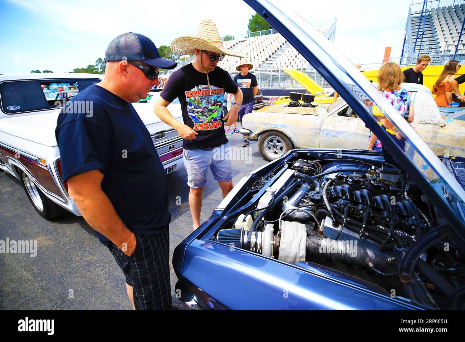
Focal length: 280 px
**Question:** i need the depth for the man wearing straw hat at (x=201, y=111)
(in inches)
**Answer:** 82.9 in

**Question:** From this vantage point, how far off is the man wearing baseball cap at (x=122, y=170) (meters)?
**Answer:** 1.157 m

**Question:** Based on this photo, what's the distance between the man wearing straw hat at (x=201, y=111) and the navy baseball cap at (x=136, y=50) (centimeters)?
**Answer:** 99.7 cm

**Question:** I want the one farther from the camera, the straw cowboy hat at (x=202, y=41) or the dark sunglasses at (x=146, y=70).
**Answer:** the straw cowboy hat

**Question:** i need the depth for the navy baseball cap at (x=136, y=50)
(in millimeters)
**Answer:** 1120 mm

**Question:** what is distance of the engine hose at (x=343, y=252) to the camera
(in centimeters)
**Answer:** 128.9 cm

